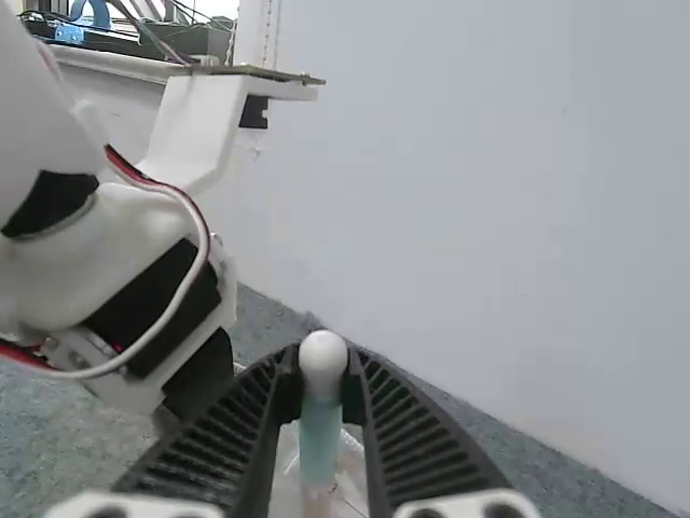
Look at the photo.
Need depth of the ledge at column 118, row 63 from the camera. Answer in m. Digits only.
0.723
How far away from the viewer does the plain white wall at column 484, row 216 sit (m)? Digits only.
0.423
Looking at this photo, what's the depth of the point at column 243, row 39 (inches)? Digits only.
22.6
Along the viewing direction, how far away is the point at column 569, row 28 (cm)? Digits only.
36.3
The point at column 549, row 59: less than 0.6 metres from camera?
yes
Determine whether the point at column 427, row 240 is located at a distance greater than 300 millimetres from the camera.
yes
